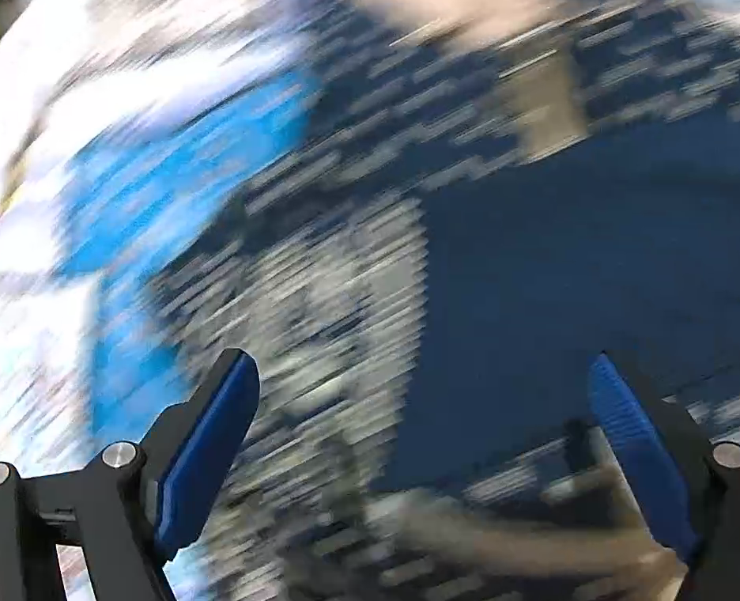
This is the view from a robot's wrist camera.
<question>Could you estimate how far the point at (x=345, y=287) is from the camera? Answer in a sentence.</question>
<answer>The estimated depth of the point at (x=345, y=287) from the camera is 10.0 inches.</answer>
<question>Who's farther from the camera here, the spot at pixel (x=84, y=294) or the point at (x=645, y=263)? Answer in a sentence.</question>
<answer>Between the spot at pixel (x=84, y=294) and the point at (x=645, y=263), the greater distance from the camera belongs to the spot at pixel (x=84, y=294).</answer>
<question>How far back from the spot at pixel (x=152, y=327) is the spot at pixel (x=58, y=102) along the optical axis? Answer in a sentence.</question>
<answer>Along the optical axis, the spot at pixel (x=58, y=102) is offset behind the spot at pixel (x=152, y=327) by 4.4 inches.</answer>
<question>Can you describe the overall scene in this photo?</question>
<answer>A two-fingered gripper, black with blue pads, is open over what looks like a pile of cloth. The cloth is mostly dark navy, with bright blue and white areas to the left and pale grey patches in the middle. The view behind the gripper is heavily blurred by motion, so fine details can't be made out.</answer>
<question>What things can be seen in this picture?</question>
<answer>I can see two black gripper fingers with blue pads, dark navy material, a bright blue area, whitish material, and some blurry grey and tan patches.</answer>
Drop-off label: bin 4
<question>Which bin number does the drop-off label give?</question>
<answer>The label gives bin 4.</answer>
